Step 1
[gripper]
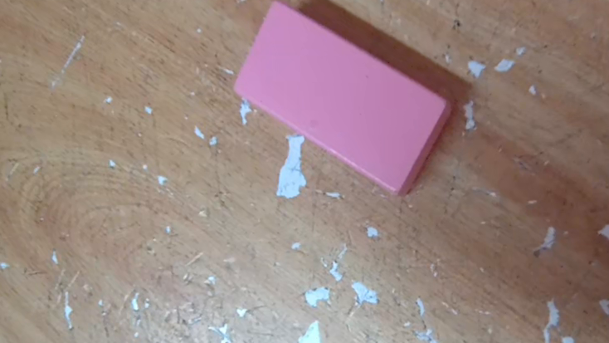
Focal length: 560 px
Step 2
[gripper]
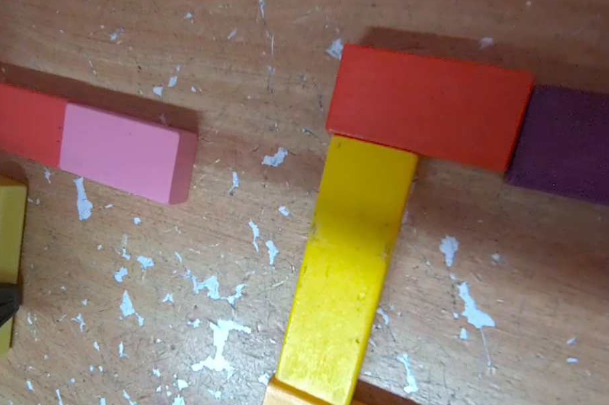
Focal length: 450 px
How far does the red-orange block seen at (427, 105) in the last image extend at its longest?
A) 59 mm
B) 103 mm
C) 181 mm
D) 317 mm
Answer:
A) 59 mm
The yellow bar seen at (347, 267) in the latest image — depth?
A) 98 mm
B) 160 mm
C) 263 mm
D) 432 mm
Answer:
B) 160 mm
